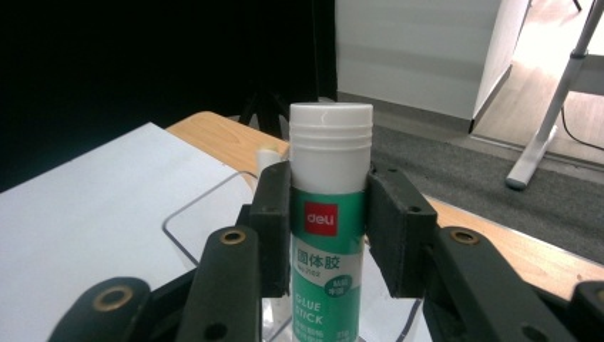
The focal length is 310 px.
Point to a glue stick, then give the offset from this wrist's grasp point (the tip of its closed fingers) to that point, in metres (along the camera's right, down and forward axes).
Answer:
[331, 214], offset (0.000, 0.006, -0.022)

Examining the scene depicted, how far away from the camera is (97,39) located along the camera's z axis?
766 mm

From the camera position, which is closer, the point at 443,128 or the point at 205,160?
the point at 205,160

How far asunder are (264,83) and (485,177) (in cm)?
98.5

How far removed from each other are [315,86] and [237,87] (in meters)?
0.320

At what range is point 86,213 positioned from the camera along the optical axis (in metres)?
0.341

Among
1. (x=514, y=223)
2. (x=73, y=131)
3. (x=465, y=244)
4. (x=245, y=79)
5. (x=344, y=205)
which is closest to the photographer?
(x=465, y=244)

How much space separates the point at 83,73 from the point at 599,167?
1.779m

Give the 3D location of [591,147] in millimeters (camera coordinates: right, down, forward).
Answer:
(1229, -97, 1302)

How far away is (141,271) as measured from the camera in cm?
27.1

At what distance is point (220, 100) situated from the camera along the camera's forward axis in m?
1.198

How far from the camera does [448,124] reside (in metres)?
1.500

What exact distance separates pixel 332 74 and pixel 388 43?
0.362m

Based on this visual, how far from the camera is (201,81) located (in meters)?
1.092

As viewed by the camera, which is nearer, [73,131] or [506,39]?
[73,131]

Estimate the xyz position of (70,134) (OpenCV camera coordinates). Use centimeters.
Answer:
(-57.7, -9.0, 76.8)

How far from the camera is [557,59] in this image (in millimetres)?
1994

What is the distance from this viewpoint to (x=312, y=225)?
0.299ft
